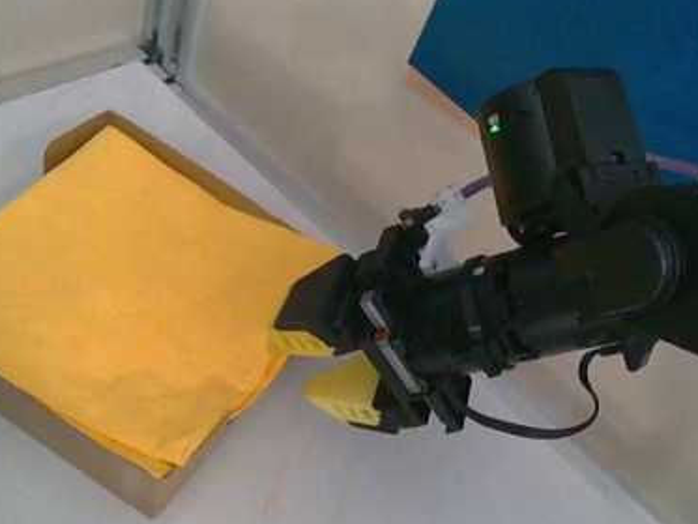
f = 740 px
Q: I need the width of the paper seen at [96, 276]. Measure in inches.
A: 7.9
